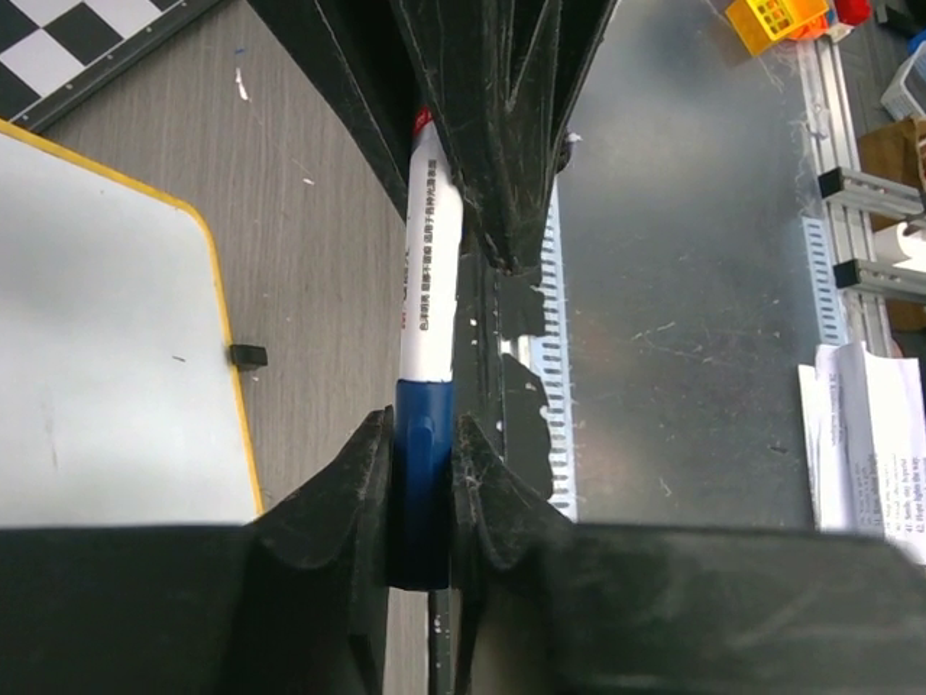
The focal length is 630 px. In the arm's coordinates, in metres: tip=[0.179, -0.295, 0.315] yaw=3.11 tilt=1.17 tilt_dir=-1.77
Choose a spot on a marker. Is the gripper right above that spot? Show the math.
Marker: at (420, 493)
Where the gripper would land: (255, 488)
Offset right in the picture ~ -0.011 m (measured parallel to the ground, though from here the point appears right of the landing spot)
Offset up in the picture ~ -0.017 m
Picture right, in the arm's axes = (cos(yaw), sin(yaw)) = (cos(3.11), sin(3.11)) = (-1.000, 0.032)
Picture up, in the arm's axes = (-sin(yaw), cos(yaw)) = (-0.032, -1.000)
Move = offset right * picture right + offset up * picture up = -0.011 * (-1.000, 0.032) + (-0.017) * (-0.032, -1.000) = (0.012, 0.017) m
Goal = tip + move = (0.179, -0.295) + (0.012, 0.017) = (0.191, -0.278) m
Length of the move = sqrt(0.012**2 + 0.017**2) = 0.021 m
Lined up (within 0.02 m)? 0.021 >= 0.02, so no
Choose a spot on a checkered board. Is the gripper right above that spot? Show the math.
Checkered board: at (19, 54)
Where the gripper would land: (255, 488)
Offset right in the picture ~ -0.173 m
Offset up in the picture ~ 0.267 m
Picture right, in the arm's axes = (cos(yaw), sin(yaw)) = (cos(3.11), sin(3.11)) = (-1.000, 0.032)
Picture up, in the arm's axes = (-sin(yaw), cos(yaw)) = (-0.032, -1.000)
Move = offset right * picture right + offset up * picture up = -0.173 * (-1.000, 0.032) + 0.267 * (-0.032, -1.000) = (0.164, -0.273) m
Goal = tip + move = (0.179, -0.295) + (0.164, -0.273) = (0.343, -0.568) m
Length of the move = sqrt(0.164**2 + (-0.273)**2) = 0.318 m
Lined up (within 0.02 m)? 0.318 >= 0.02, so no
